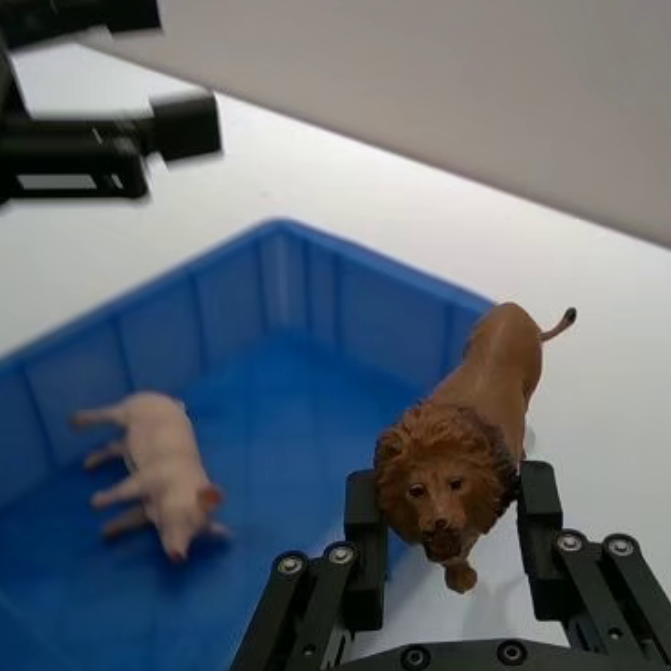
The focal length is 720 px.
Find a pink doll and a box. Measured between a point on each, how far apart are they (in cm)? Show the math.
Pink doll: pixel (150, 463), depth ≈ 31.3 cm
Box: pixel (13, 401), depth ≈ 30.8 cm
Gap across the image ≈ 6.4 cm
Depth gap = 31.3 − 30.8 = 0.5 cm
Straight-line distance = √(gap across the image² + depth gap²) = √(6.4² + 0.5²) = 6.4 cm
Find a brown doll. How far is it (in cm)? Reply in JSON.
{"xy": [478, 415], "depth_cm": 17.0}
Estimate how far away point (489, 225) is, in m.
0.577
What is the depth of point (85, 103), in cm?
73.0
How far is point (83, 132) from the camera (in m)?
0.198
